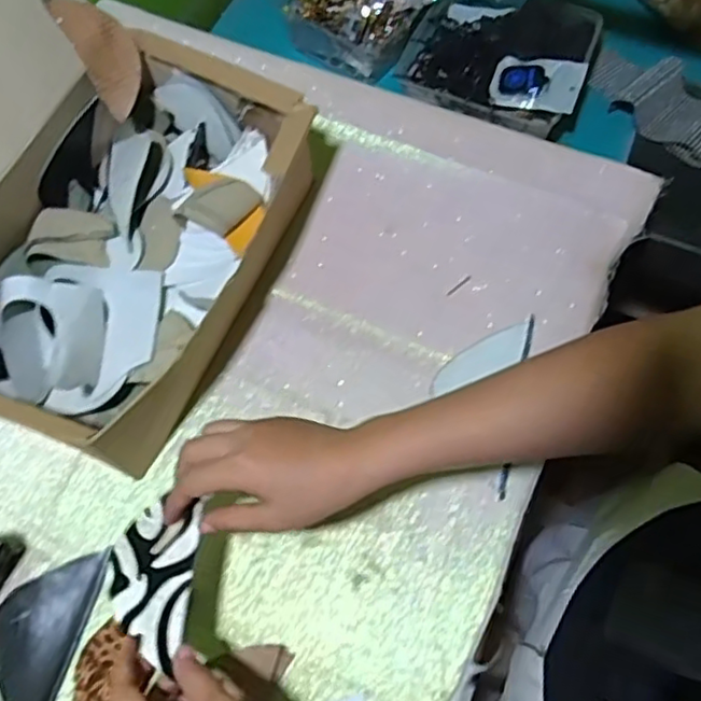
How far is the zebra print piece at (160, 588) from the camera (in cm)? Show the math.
Edge pixels: (198, 501), (168, 678)
Real size ≈ 11.3 cm
Size in the image = √((198 - 168)² + (678 - 501)²) = 180 px
Focal length ≈ 700 px
Depth = focal length · real size / size in the image = 700 · 11.3 / 180 = 43.9 cm
